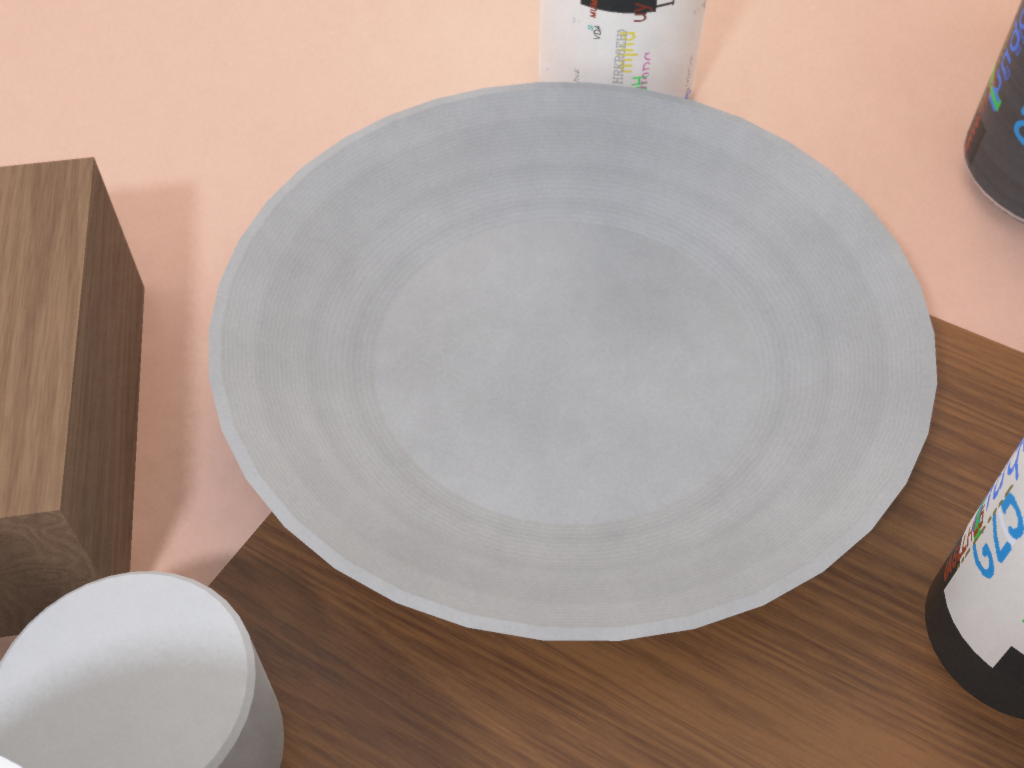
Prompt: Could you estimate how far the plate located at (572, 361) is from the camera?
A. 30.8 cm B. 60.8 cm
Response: A

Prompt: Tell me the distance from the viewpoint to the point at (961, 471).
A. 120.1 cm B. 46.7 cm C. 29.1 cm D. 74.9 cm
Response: C

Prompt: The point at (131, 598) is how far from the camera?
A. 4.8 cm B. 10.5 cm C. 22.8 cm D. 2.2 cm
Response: C

